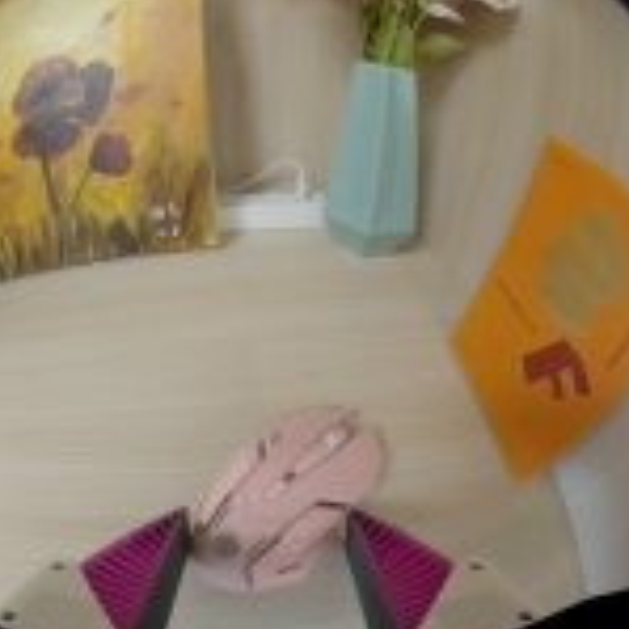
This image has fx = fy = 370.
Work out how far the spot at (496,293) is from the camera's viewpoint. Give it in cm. The camera is 23.9 cm from the spot at (496,293).
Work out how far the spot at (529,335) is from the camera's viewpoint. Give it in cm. The camera is 20.6 cm from the spot at (529,335).
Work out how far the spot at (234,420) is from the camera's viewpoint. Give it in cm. The camera is 22.6 cm from the spot at (234,420).
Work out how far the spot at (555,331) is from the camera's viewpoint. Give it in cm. The camera is 18.5 cm from the spot at (555,331).
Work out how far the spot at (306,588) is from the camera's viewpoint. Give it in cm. The camera is 15.1 cm from the spot at (306,588).
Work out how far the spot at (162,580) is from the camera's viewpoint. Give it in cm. The camera is 9.5 cm from the spot at (162,580).
